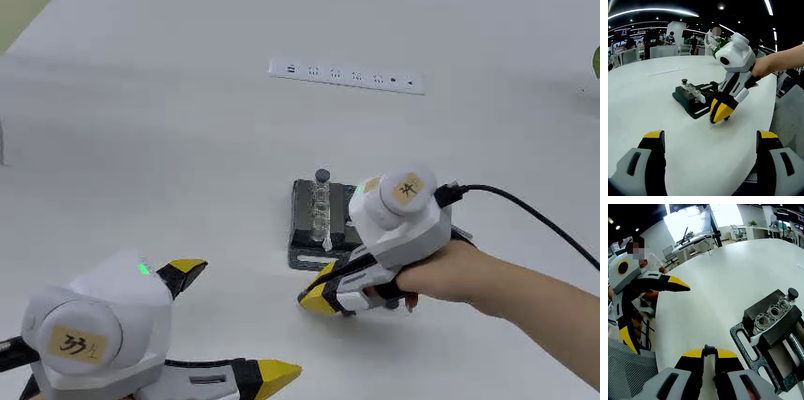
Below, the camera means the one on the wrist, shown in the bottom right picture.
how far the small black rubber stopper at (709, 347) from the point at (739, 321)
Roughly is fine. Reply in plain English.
3 in
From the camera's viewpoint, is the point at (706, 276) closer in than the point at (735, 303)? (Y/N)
N
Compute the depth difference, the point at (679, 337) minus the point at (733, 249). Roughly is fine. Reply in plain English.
Just about -10 in.
